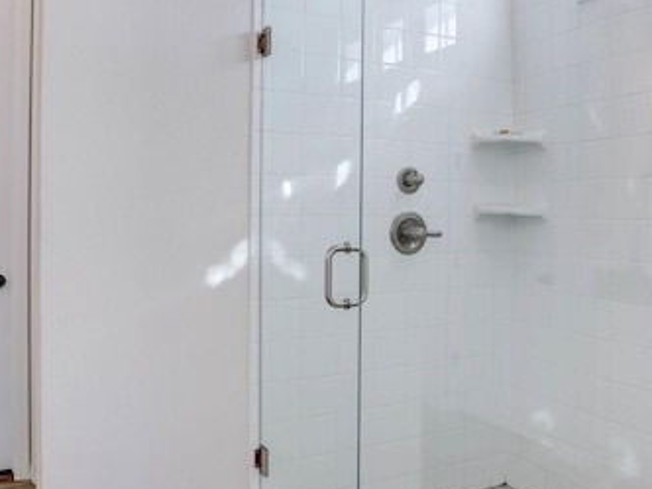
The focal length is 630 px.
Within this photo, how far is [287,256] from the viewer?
2.17m

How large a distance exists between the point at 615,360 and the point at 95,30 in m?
2.06

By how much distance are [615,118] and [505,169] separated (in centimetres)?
43

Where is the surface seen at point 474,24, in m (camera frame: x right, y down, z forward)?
(0.57, -0.85, 2.37)

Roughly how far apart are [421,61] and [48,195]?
1319mm

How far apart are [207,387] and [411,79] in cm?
128

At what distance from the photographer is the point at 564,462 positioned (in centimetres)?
226

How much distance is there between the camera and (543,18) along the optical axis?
7.75ft

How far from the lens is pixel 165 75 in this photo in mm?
2062

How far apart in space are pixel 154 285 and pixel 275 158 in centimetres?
59

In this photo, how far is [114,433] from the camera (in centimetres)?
205

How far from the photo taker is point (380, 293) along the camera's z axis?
213 centimetres

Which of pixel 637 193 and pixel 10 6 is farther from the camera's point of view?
pixel 10 6

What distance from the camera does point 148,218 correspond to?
2.06 m

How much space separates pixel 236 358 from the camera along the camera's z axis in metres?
2.22

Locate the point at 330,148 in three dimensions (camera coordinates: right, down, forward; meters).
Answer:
(0.02, -0.32, 2.07)

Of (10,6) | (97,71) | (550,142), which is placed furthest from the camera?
(10,6)

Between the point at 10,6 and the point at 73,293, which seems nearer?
the point at 73,293

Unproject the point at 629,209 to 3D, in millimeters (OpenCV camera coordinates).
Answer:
(1052, -124, 2147)

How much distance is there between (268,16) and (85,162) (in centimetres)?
78

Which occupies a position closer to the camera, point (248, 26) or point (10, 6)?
point (248, 26)

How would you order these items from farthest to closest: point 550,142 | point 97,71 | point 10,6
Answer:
point 10,6 → point 550,142 → point 97,71

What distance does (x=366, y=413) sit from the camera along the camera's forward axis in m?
2.11
